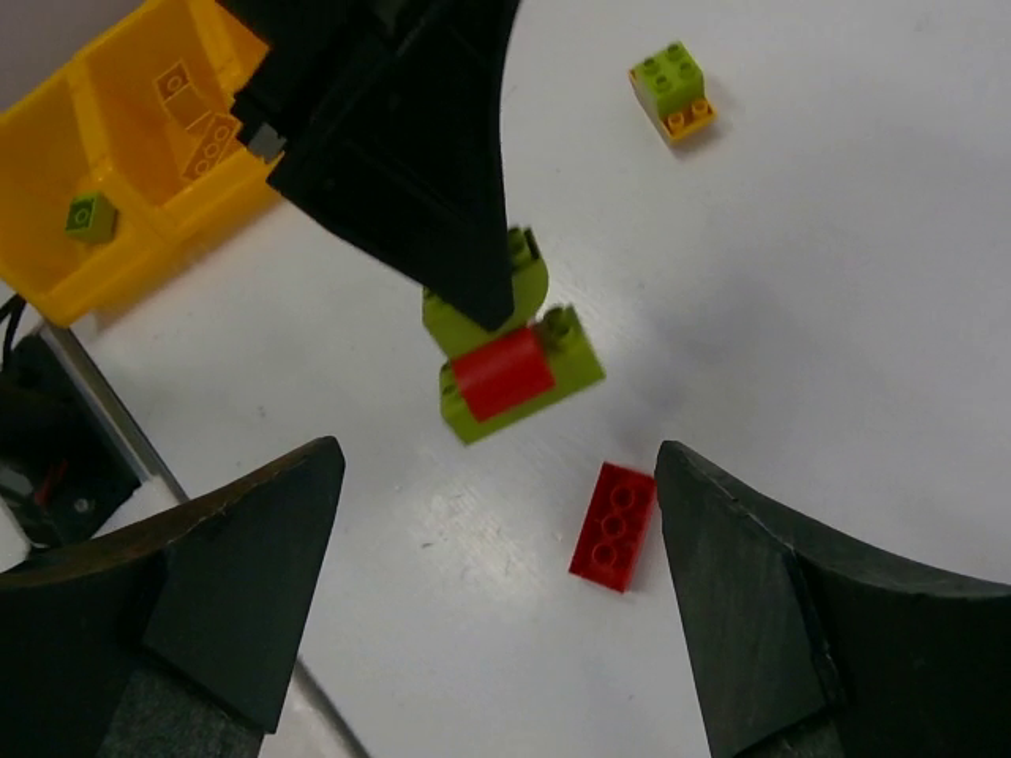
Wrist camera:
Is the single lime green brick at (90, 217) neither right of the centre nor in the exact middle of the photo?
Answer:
yes
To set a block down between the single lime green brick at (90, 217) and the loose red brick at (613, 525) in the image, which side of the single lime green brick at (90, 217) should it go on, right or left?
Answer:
right
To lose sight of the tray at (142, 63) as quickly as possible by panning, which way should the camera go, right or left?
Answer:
right
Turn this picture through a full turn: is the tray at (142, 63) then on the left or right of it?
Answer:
left
